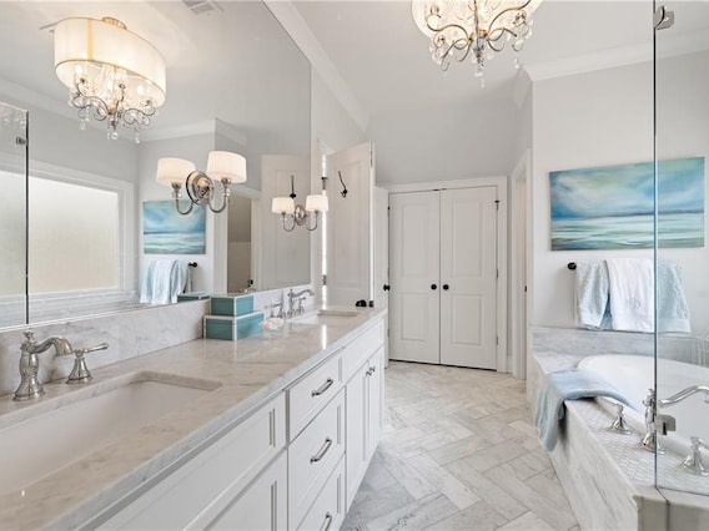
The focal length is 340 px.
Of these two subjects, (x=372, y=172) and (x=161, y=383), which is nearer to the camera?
(x=161, y=383)

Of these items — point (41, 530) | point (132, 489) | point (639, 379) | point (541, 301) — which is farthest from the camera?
point (541, 301)

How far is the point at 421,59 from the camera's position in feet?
8.56

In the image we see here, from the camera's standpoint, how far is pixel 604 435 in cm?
142

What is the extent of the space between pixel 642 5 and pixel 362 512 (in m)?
3.38

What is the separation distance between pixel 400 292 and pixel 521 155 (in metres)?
1.95

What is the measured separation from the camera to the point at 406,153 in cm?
388

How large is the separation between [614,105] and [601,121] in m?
0.14

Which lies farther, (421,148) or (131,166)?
(421,148)

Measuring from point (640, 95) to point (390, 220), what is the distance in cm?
246

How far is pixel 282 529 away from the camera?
3.14 feet

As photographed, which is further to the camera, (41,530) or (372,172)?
(372,172)

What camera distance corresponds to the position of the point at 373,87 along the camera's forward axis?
120 inches

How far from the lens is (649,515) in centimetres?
103

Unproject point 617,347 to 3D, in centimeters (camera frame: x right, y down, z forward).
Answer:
(197, 61, 251)

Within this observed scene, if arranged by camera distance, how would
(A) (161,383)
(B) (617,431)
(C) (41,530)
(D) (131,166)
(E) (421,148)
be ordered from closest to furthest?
1. (C) (41,530)
2. (A) (161,383)
3. (D) (131,166)
4. (B) (617,431)
5. (E) (421,148)

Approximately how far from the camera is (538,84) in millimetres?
2737

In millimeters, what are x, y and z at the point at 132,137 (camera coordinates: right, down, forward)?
(-743, -429, 1137)

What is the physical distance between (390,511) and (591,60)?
3.36 m

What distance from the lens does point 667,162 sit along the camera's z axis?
1.38m

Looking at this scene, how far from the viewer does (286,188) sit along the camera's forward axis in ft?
7.14

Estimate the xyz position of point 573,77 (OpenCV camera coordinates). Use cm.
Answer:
(173, -149, 266)

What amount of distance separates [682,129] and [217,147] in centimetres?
202
